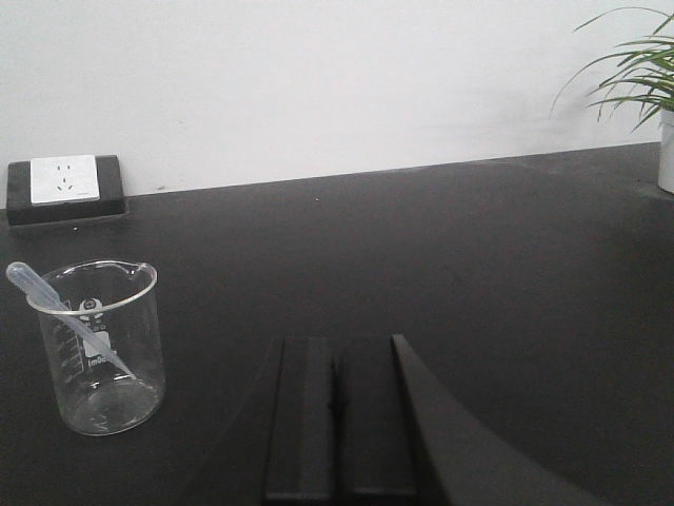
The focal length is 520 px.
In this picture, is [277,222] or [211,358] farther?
[277,222]

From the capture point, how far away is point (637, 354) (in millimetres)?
418

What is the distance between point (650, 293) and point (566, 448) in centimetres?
26.5

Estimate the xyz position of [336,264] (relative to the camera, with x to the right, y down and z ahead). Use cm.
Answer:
(0.0, 3.1, 56.5)

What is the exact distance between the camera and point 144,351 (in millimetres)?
347

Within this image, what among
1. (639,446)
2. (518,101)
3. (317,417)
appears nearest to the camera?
(317,417)

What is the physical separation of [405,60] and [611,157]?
44.5cm

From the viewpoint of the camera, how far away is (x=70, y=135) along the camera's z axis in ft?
2.531

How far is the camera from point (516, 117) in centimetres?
104.1

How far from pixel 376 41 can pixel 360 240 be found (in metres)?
0.432

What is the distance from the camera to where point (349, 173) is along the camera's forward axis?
37.38 inches

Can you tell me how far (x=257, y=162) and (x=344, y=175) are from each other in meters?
0.152

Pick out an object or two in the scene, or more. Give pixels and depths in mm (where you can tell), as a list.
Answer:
- potted plant (641, 73)
- socket (64, 188): 719 mm
- black worktop (422, 254): 597 mm
- transparent chemical (97, 348)

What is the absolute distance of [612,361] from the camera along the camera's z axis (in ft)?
1.344

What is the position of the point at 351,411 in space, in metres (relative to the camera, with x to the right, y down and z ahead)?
(0.003, 0.031, 0.093)

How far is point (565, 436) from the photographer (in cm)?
33.2

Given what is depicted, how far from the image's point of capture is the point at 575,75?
1058 millimetres

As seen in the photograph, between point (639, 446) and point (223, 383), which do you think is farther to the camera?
point (223, 383)
